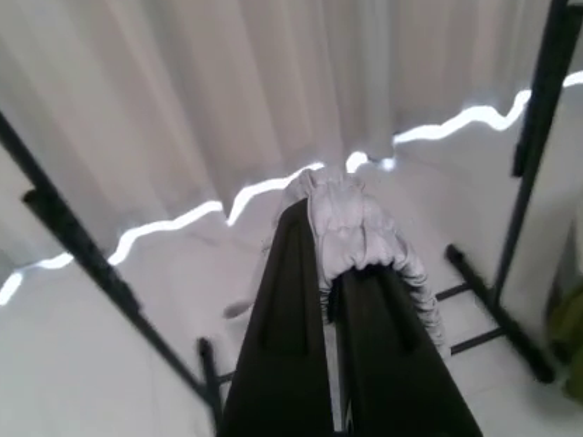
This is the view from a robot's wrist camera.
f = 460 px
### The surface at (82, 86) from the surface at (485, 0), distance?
1.139 m.

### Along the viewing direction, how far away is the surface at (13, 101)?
1.097 m.

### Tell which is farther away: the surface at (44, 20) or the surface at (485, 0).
The surface at (485, 0).

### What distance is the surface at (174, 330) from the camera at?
1.244 m.

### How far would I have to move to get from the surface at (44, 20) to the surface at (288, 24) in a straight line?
0.591 m.

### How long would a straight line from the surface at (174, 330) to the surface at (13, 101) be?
0.714 m.

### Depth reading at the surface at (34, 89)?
1.110 m.

